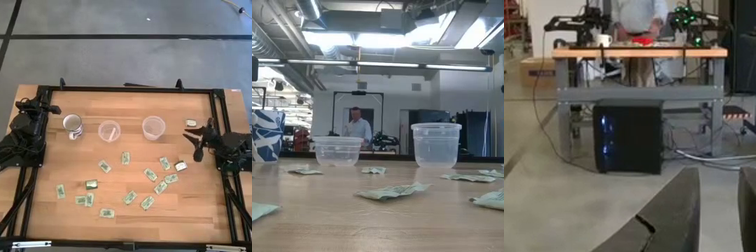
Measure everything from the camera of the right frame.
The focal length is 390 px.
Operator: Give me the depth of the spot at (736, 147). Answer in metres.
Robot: about 3.069 metres
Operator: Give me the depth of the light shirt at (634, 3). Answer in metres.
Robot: about 2.917 metres
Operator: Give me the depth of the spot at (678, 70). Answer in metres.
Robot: about 3.227 metres
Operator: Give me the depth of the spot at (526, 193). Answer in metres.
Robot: about 2.519 metres
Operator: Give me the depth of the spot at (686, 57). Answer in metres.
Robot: about 2.674 metres
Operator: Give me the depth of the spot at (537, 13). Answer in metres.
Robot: about 4.943 metres
